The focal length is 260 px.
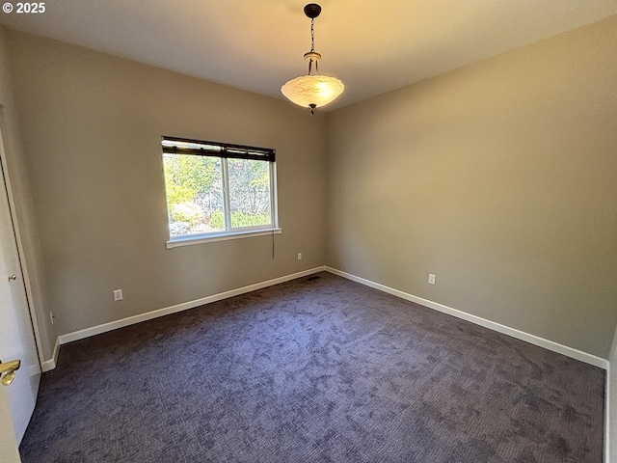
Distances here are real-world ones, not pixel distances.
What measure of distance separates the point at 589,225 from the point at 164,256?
3943mm

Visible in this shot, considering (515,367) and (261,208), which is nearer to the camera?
(515,367)

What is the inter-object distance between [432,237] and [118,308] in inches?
138

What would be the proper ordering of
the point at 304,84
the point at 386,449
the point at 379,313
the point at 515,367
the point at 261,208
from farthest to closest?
1. the point at 261,208
2. the point at 379,313
3. the point at 515,367
4. the point at 304,84
5. the point at 386,449

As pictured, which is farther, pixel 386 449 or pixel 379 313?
pixel 379 313

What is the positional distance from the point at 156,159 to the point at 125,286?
1360 millimetres

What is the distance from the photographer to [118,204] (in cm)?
261

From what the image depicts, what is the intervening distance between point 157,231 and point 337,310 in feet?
7.25

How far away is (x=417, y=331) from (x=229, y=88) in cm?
346

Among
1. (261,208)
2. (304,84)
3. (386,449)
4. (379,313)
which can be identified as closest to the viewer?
(386,449)

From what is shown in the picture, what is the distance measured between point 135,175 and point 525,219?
12.4 ft

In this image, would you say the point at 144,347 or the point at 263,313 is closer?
the point at 144,347

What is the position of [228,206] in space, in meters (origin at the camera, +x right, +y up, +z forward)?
(-1.04, 0.32, 3.46)

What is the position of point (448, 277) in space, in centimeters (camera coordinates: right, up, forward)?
(160, -52, 301)

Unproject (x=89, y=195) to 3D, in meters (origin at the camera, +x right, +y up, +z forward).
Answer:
(-2.04, 0.34, 2.46)

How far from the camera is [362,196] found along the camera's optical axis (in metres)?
3.84

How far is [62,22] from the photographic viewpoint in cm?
198

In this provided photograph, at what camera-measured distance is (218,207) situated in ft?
11.1

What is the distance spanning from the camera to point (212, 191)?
130 inches

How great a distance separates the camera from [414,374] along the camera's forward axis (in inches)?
81.0

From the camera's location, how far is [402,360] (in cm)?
223

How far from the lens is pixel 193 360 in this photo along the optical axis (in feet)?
7.32

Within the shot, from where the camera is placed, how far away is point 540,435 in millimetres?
1550
